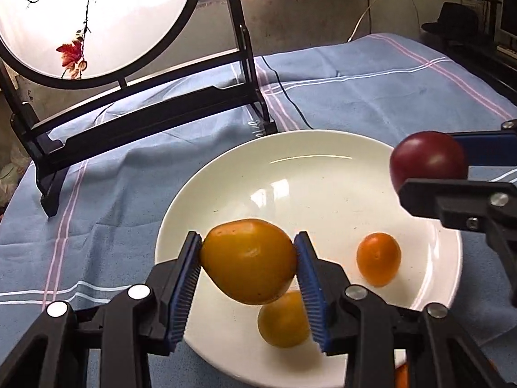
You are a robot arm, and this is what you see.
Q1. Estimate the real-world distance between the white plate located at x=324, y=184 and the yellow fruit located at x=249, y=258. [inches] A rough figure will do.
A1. Somewhere around 8 inches.

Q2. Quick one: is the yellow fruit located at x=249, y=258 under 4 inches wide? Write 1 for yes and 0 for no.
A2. 1

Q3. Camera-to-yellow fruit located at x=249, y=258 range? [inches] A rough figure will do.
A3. Roughly 4 inches.

